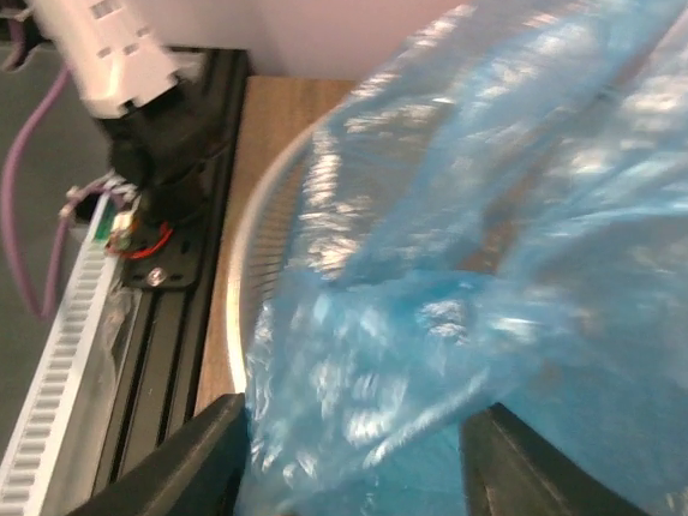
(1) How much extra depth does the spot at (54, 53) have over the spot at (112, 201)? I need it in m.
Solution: My estimate is 0.14 m.
